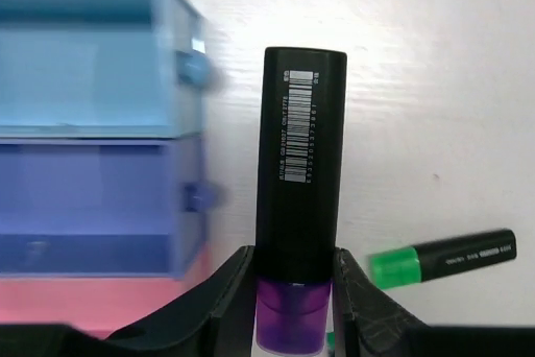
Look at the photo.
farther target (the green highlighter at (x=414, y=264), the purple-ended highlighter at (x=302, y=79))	The green highlighter
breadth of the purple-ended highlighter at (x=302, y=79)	0.025 metres
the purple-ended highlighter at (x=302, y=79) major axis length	0.097 metres
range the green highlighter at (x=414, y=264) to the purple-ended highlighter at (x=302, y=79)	0.201 metres
